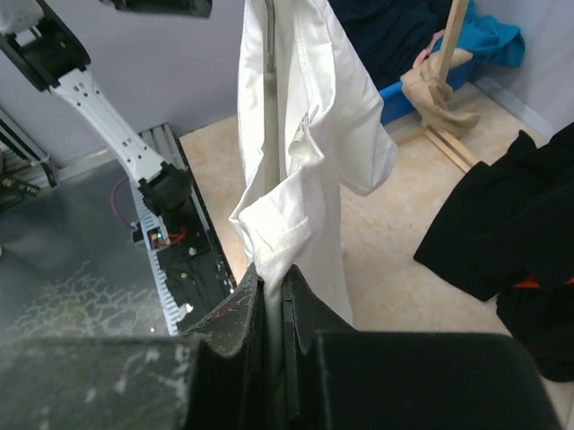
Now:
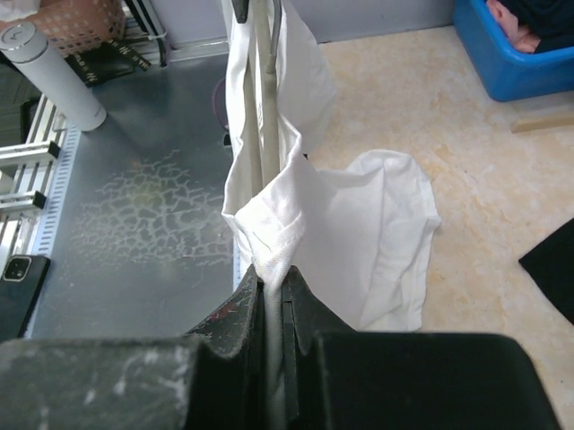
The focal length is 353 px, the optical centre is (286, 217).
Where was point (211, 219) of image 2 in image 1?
[140, 316]
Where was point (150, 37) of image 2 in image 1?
[32, 163]
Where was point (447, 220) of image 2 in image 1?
[349, 244]
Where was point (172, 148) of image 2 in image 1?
[82, 260]
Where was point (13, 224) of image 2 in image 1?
out of view
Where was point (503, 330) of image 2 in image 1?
[422, 319]
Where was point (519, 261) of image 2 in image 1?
[414, 257]
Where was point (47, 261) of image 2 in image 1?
out of view
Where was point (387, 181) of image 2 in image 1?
hidden
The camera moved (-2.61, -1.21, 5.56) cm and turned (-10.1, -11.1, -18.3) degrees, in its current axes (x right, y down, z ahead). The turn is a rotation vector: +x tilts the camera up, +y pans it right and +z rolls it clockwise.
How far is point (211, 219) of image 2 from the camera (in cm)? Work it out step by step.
In image 1: (140, 316)
Lens distortion: small
With the camera's turn undone = (140, 316) rotated by (10.1, 11.1, 18.3) degrees = (205, 212)
Parallax in y = 212 - 219 = -7 px, too small to triangulate
Estimated depth ≈ 62.1 cm
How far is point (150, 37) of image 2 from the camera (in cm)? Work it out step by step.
In image 1: (32, 163)
Lens distortion: small
With the camera's turn undone = (32, 163) rotated by (10.1, 11.1, 18.3) degrees = (149, 43)
Parallax in y = 43 - 37 = 6 px, too small to triangulate
Estimated depth ≈ 79.4 cm
